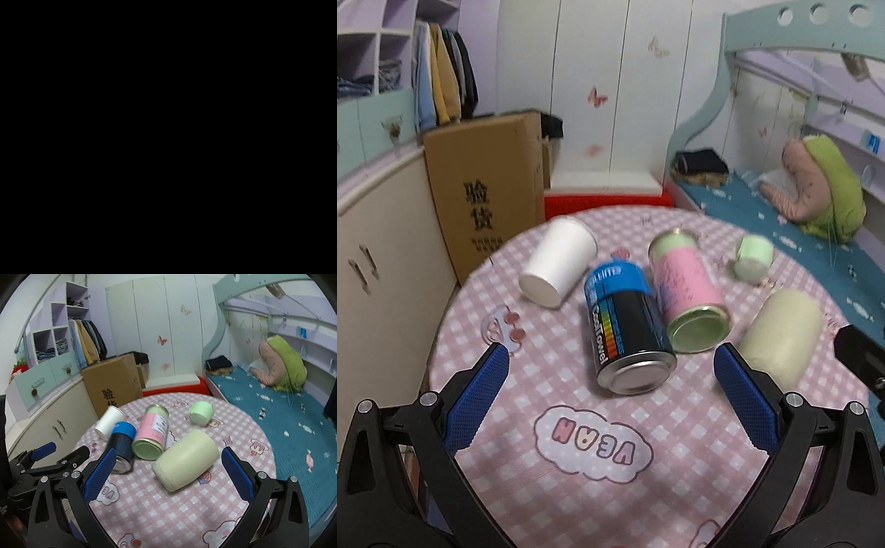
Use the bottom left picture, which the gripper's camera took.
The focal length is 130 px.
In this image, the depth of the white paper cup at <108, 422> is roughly 34 cm.
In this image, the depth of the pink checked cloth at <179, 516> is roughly 16 cm.
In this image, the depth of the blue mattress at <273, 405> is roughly 80 cm.
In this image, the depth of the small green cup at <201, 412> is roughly 32 cm.
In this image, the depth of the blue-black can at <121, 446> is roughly 24 cm.
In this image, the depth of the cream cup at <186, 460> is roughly 19 cm.
